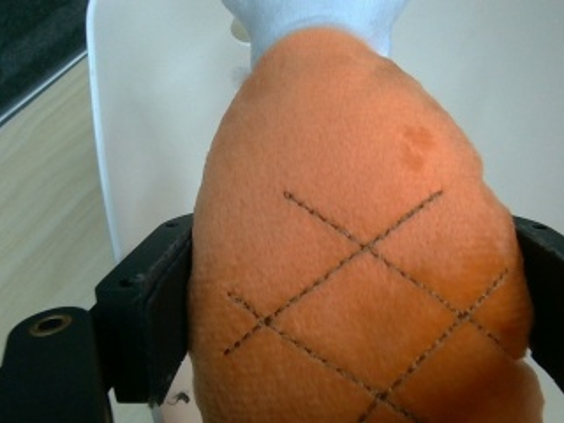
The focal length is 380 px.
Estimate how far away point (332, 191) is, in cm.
6.9
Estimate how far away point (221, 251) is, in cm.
7.2
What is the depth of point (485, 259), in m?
0.071
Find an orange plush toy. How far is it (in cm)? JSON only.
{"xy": [356, 265], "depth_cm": 6.8}
